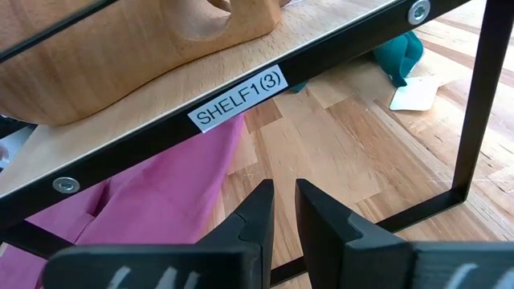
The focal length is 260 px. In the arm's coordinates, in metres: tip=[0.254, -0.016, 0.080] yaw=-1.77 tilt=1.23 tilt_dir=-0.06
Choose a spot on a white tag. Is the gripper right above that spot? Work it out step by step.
White tag: at (267, 83)
Going straight down, the gripper lands at: (287, 188)
Offset right in the image ≈ 0.009 m (measured parallel to the ground, though from here the point appears left of the landing spot)
Offset up in the image ≈ 0.005 m
Image right, in the arm's axes = (cos(yaw), sin(yaw)) = (cos(-1.77), sin(-1.77)) = (-0.198, -0.980)
Image up, in the arm's axes = (-sin(yaw), cos(yaw)) = (0.980, -0.198)
Move = offset right × image right + offset up × image up = 0.009 × (-0.198, -0.980) + 0.005 × (0.980, -0.198) = (0.003, -0.010) m
Target = tip + move = (0.254, -0.016) + (0.003, -0.010) = (0.257, -0.026) m
Distance to move = √(0.003² + (-0.010)²) = 0.010 m
Lined up (within 0.02 m)? 0.010 < 0.02, so yes
